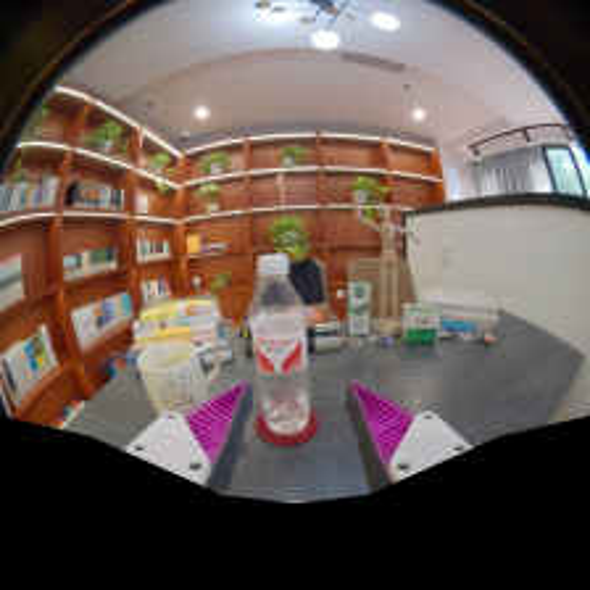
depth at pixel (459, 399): 10.5 inches
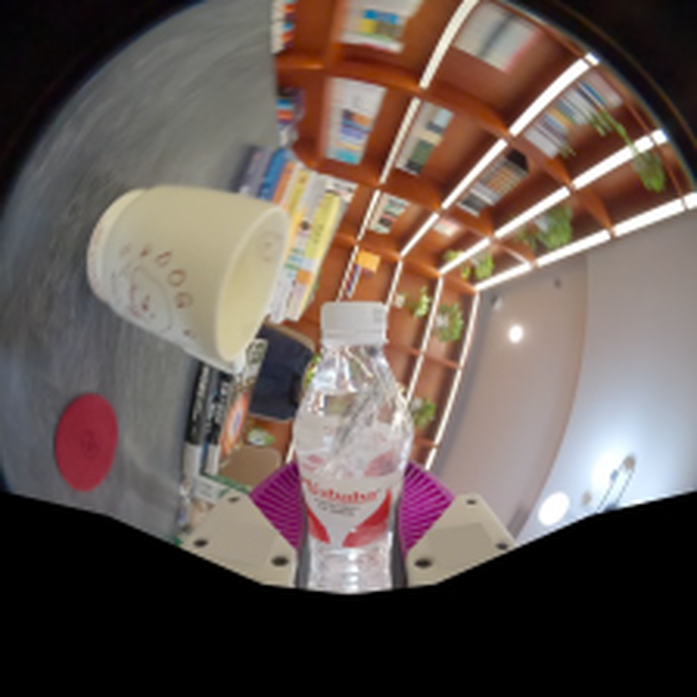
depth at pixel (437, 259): 98.1 inches
